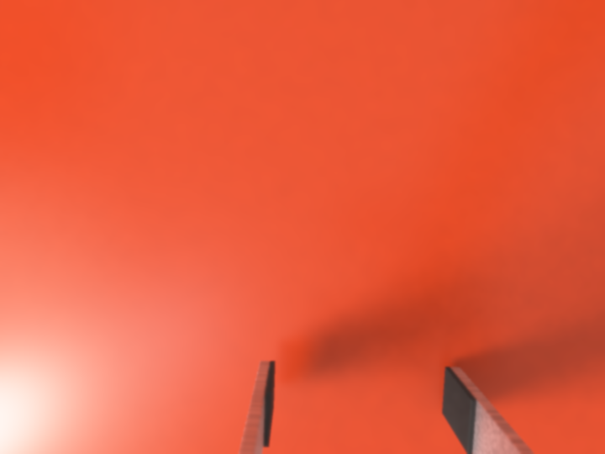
the spot at [240, 235] observed depth: 15.0 cm
3D distance between the spot at [59, 334] and the spot at [240, 235]: 7.6 cm
camera-to-spot at [256, 335] distance: 14.9 cm
